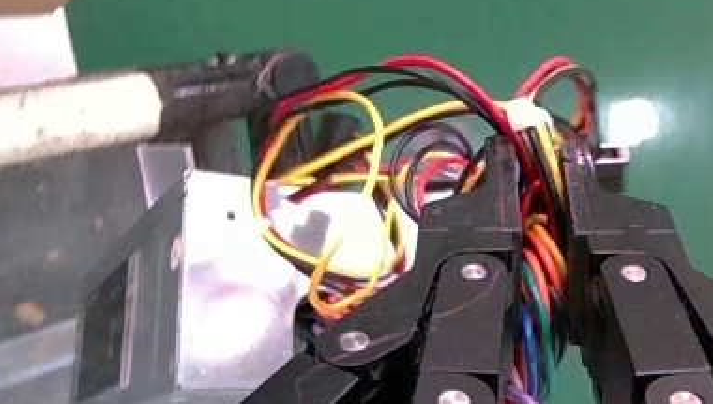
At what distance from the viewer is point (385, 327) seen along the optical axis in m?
0.106

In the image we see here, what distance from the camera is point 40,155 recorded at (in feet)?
1.129

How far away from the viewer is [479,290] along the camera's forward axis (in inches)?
4.29

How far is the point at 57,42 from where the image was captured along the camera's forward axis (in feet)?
1.645

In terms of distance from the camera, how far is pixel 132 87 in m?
0.365

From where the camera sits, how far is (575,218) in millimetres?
126

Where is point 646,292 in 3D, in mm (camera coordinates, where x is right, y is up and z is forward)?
(38, -12, 105)

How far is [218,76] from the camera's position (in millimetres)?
394

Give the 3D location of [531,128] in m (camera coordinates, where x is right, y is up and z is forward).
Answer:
(0.034, 0.014, 0.154)

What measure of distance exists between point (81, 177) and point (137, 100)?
8.5 cm

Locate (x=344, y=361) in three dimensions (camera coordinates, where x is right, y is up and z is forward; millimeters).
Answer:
(-1, -19, 100)

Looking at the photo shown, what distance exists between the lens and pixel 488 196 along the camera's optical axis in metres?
0.137

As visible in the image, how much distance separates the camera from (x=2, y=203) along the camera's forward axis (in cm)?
41.1

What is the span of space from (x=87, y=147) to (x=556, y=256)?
261 mm
